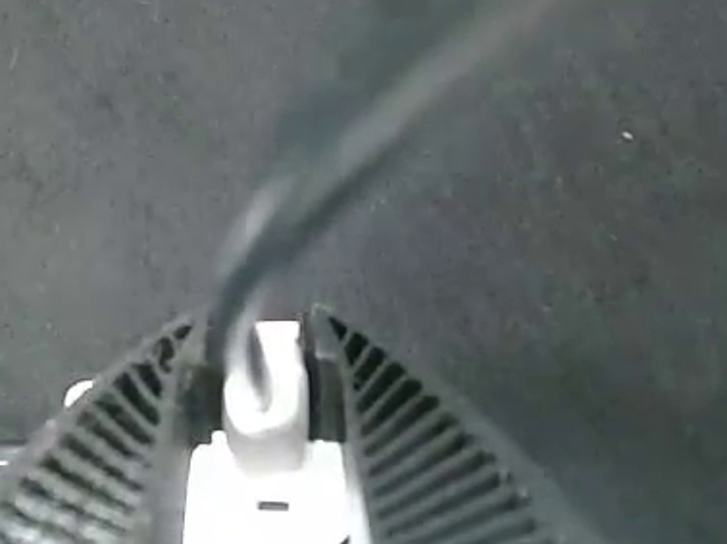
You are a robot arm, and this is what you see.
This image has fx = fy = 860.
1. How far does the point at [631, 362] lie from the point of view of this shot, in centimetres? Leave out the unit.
14.9
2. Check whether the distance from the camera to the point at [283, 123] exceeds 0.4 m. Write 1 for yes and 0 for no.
0
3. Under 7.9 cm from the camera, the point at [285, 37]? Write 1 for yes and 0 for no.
0
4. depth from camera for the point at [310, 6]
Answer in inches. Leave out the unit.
6.9
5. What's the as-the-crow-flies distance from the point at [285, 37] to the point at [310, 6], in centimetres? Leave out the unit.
0.8
